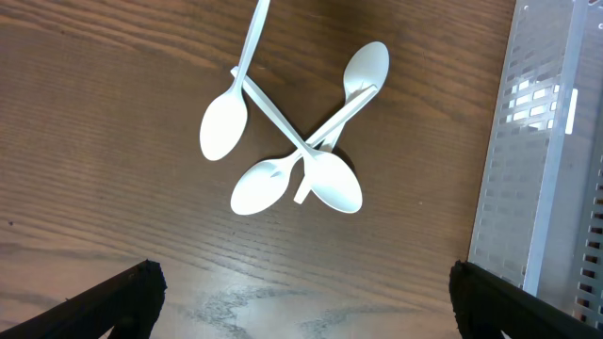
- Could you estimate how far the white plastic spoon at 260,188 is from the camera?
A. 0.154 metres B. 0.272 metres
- B.
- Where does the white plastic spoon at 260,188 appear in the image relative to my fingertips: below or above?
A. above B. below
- A.
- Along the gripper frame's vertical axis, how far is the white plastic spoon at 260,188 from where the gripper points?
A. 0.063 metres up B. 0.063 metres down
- B.
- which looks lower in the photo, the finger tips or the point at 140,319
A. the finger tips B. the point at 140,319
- B.
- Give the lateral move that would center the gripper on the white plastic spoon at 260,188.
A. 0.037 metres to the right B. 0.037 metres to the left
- B.
